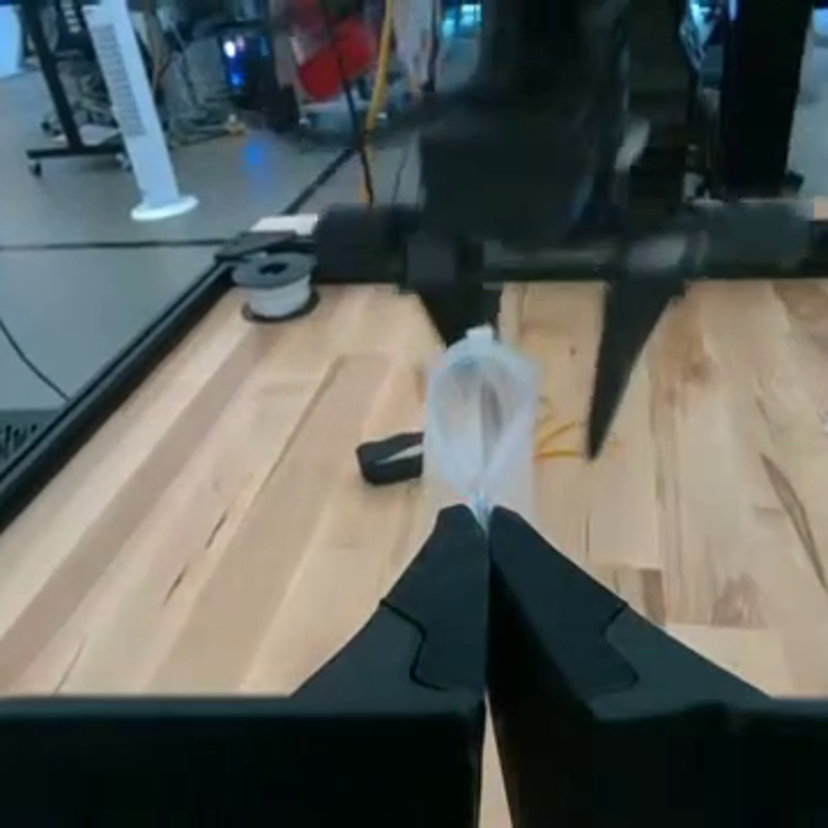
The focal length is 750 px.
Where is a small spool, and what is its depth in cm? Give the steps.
Location: (274, 277)
Edges: (244, 292), (308, 283)
Apparent span = √((308 - 244)² + (292 - 283)²) = 65 px
Physical span ≈ 5.2 cm
Distance = focal length × physical span / apparent span = 750 × 5.2 / 65 = 60.0 cm
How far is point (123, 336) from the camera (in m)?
2.407
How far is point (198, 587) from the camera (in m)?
0.370
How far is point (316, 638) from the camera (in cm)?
33.6
